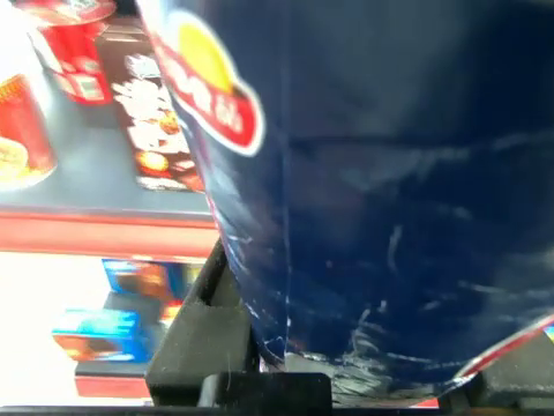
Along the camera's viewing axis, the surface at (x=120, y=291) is seven hundred forty-nine millimetres out.
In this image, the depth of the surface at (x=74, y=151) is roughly four hundred twenty-one millimetres.
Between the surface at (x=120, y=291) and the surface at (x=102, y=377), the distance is one hundred sixty-one millimetres.
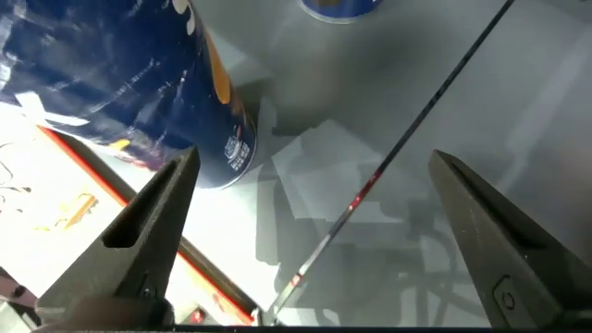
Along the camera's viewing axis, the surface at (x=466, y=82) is two hundred twenty-two millimetres out.
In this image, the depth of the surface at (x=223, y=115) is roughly one hundred forty-one millimetres.
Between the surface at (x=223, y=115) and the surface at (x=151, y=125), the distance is thirty-nine millimetres.
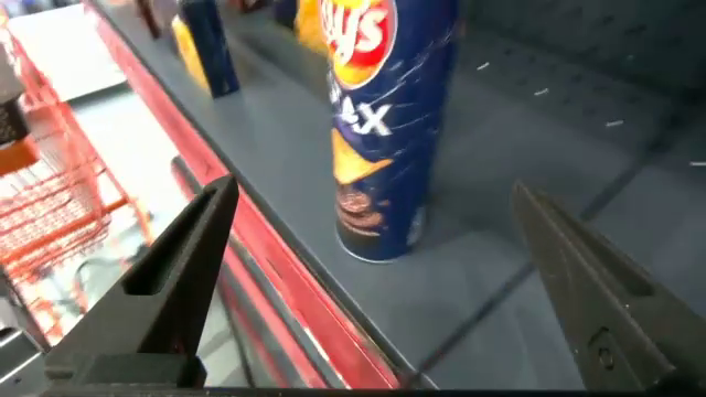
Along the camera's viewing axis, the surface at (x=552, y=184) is three hundred nine millimetres out.
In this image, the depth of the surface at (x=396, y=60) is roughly one hundred fifty millimetres.
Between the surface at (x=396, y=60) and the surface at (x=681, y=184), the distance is three hundred two millimetres.
